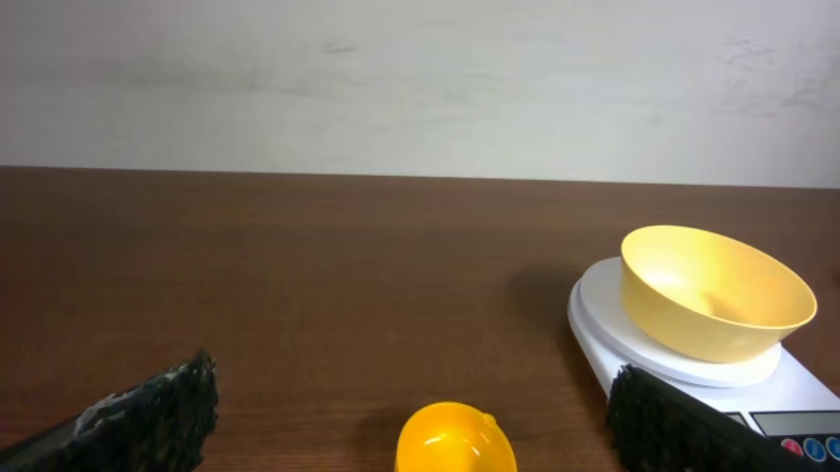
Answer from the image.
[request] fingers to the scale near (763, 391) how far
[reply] about 30.8 centimeters
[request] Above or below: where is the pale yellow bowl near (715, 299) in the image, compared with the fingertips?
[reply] above
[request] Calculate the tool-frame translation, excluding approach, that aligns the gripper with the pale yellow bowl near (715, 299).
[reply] 23.6 centimeters right, then 12.1 centimeters down
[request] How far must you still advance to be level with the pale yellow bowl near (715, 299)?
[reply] about 21.0 centimeters
